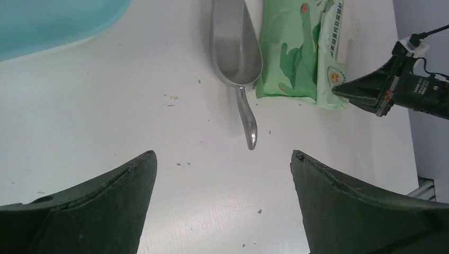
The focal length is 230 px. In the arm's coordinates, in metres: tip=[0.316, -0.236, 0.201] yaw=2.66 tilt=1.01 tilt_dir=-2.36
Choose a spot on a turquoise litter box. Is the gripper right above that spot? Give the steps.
Turquoise litter box: pixel (42, 24)
Where the gripper would land: (165, 147)
Gap right in the image ≈ -0.116 m
Gap up in the image ≈ 0.099 m
Image right, in the arm's axes = (cos(yaw), sin(yaw)) = (cos(2.66), sin(2.66)) = (-0.886, 0.463)
Image up, in the arm's axes = (-sin(yaw), cos(yaw)) = (-0.463, -0.886)
Move = gap right × image right + gap up × image up = -0.116 × (-0.886, 0.463) + 0.099 × (-0.463, -0.886) = (0.057, -0.141) m
Target = tip + move = (0.316, -0.236) + (0.057, -0.141) = (0.373, -0.377) m
Distance to move = √(0.057² + (-0.141)²) = 0.152 m
Lined up (within 0.02 m)? 0.152 ≥ 0.02, so no
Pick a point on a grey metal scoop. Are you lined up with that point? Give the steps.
Grey metal scoop: pixel (236, 54)
Where the gripper would land: (165, 147)
Gap right in the image ≈ 0.107 m
Gap up in the image ≈ 0.147 m
Image right, in the arm's axes = (cos(yaw), sin(yaw)) = (cos(2.66), sin(2.66)) = (-0.886, 0.463)
Image up, in the arm's axes = (-sin(yaw), cos(yaw)) = (-0.463, -0.886)
Move = gap right × image right + gap up × image up = 0.107 × (-0.886, 0.463) + 0.147 × (-0.463, -0.886) = (-0.163, -0.081) m
Target = tip + move = (0.316, -0.236) + (-0.163, -0.081) = (0.153, -0.317) m
Distance to move = √((-0.163)² + (-0.081)²) = 0.182 m
Lined up (within 0.02 m)? 0.182 ≥ 0.02, so no
